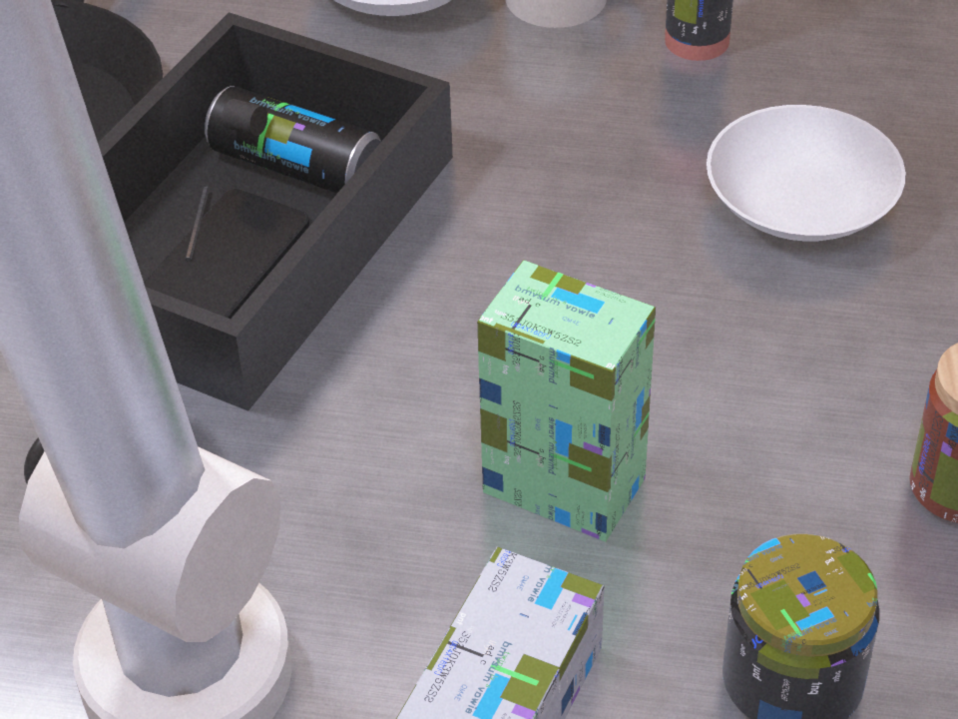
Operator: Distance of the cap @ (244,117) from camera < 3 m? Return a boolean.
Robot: true
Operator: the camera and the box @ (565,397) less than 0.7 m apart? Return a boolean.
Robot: false
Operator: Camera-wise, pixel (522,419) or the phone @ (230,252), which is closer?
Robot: pixel (522,419)
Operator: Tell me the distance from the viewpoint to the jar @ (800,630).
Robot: 1.10 m
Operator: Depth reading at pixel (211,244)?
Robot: 1.45 m
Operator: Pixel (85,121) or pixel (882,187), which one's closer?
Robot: pixel (85,121)
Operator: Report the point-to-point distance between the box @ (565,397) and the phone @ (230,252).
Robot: 0.37 m
